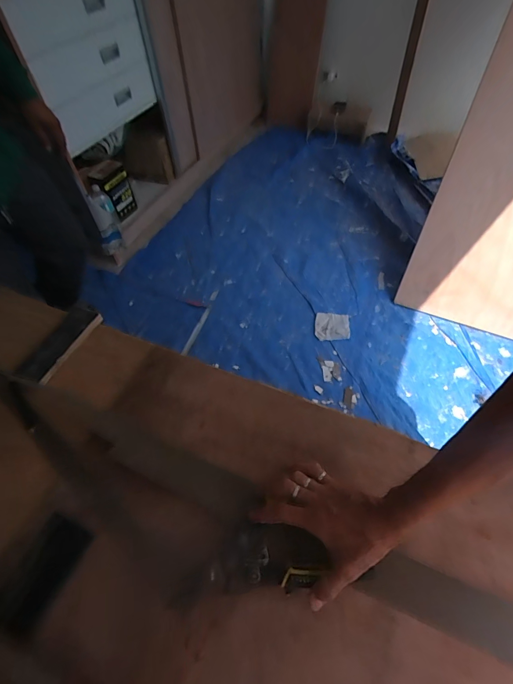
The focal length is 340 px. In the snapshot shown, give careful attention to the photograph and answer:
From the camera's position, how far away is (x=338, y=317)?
1438mm

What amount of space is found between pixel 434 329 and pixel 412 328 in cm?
8.5

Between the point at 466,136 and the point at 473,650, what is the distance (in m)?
1.614

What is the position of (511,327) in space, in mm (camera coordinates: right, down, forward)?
(1017, -59, 1354)

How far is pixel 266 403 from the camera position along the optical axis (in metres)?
0.543

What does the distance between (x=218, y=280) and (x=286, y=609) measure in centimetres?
137.5

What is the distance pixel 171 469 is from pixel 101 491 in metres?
0.102

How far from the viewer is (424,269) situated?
4.719 feet

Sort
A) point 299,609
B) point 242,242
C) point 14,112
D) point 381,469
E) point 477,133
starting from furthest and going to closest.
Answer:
1. point 242,242
2. point 477,133
3. point 14,112
4. point 381,469
5. point 299,609

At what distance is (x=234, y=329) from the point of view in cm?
144.2

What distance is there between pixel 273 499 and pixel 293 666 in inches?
6.41

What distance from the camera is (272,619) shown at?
385 mm

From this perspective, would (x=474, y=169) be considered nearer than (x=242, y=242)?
Yes

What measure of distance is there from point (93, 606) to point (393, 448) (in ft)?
1.418

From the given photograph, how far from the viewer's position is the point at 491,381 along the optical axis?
123.8 cm

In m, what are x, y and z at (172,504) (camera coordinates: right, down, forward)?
(-0.113, 0.219, 0.457)

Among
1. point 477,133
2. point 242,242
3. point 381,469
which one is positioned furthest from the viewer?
point 242,242

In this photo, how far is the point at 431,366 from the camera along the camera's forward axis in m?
1.299

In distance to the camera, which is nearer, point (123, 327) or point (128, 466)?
point (128, 466)

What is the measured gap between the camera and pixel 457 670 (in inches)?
14.16

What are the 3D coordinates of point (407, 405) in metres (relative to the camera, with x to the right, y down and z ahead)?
(0.536, 0.225, 1.207)

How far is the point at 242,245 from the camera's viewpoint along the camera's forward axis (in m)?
1.753

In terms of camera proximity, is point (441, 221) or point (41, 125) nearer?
point (41, 125)
